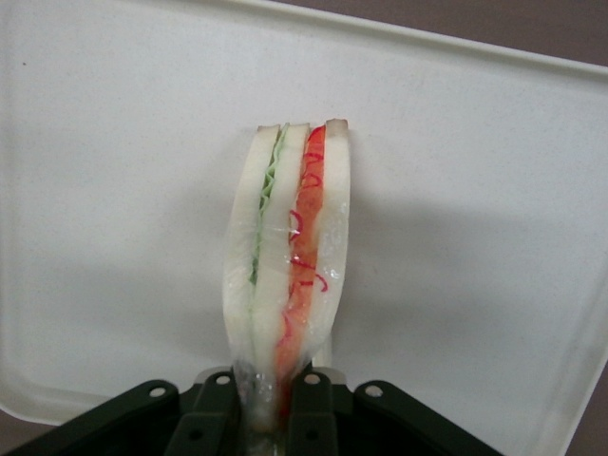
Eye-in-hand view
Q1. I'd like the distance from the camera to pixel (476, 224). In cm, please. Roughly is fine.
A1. 21

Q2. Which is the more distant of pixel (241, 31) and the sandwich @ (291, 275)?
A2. pixel (241, 31)

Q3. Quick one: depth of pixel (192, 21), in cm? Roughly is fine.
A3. 18

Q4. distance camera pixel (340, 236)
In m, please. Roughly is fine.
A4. 0.14

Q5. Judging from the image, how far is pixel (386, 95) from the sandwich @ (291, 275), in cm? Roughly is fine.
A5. 12

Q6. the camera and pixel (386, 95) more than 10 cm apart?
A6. Yes

